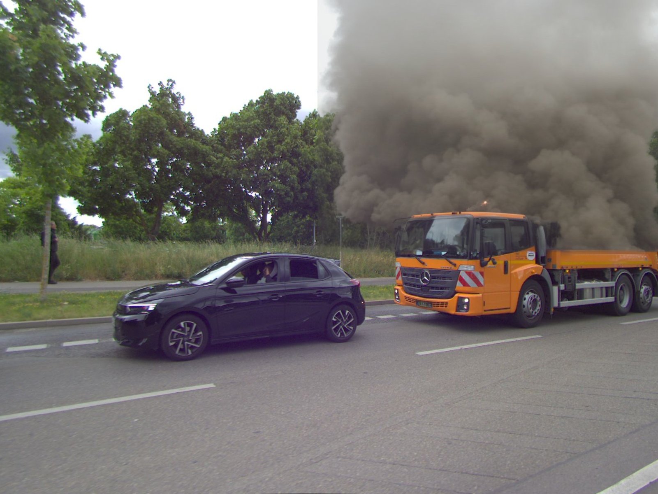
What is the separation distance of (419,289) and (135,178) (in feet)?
46.6

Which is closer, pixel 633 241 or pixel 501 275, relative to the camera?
pixel 501 275

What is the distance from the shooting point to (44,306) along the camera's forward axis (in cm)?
819

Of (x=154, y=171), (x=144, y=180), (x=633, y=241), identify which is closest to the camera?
(x=633, y=241)

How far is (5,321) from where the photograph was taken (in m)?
6.99

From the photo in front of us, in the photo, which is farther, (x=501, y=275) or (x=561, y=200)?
(x=561, y=200)

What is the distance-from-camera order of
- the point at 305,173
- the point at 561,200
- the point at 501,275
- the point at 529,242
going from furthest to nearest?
the point at 305,173, the point at 561,200, the point at 529,242, the point at 501,275

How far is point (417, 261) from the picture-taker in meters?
8.64

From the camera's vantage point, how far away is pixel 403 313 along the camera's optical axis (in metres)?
9.69

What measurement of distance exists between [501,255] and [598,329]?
227 cm

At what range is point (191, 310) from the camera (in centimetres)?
557

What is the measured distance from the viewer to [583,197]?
32.1 feet

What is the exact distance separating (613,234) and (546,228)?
2909 millimetres

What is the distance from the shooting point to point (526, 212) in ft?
27.9

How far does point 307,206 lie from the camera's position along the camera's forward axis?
26353 millimetres

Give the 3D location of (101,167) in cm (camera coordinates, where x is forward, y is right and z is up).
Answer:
(1857, -1066, 358)

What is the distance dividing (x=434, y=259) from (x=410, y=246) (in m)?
0.80

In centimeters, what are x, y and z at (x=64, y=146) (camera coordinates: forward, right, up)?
(883, -592, 216)

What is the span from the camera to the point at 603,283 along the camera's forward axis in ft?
33.8

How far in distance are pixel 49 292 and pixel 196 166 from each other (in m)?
10.7

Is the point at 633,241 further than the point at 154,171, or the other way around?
the point at 154,171

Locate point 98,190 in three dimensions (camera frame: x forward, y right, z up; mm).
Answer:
(18530, -10825, 2534)

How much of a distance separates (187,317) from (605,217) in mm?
10159
